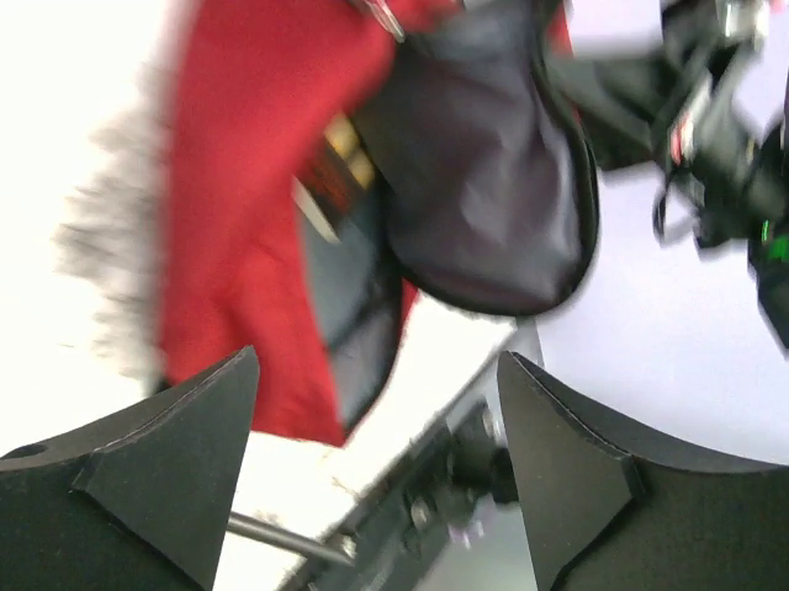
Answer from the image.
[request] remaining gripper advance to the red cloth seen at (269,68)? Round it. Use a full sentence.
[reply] For the fingertips to be even with the red cloth seen at (269,68), the arm must advance 20 cm.
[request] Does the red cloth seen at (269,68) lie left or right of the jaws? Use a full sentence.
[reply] To center on the red cloth seen at (269,68), the arm must translate left.
